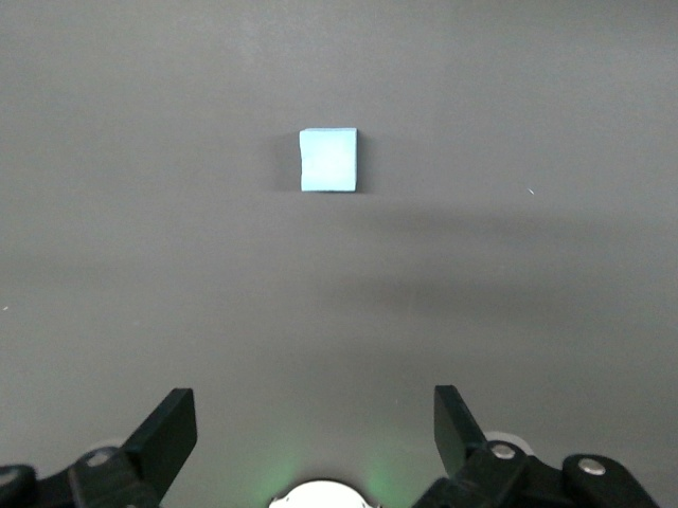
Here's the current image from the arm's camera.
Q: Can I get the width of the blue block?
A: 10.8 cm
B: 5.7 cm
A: B: 5.7 cm
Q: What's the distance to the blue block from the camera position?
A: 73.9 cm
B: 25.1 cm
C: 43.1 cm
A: C: 43.1 cm
